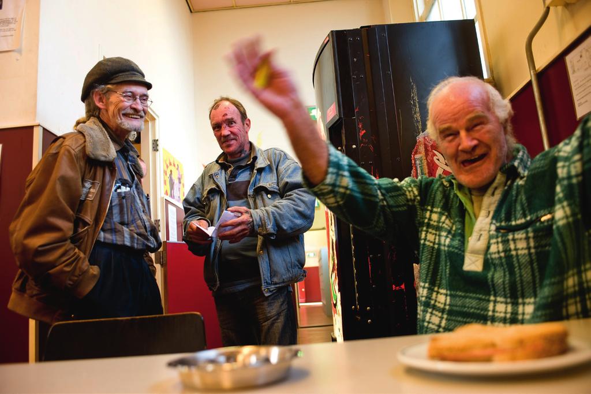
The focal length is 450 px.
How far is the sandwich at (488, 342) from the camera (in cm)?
45.6
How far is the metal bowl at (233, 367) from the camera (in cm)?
47.4
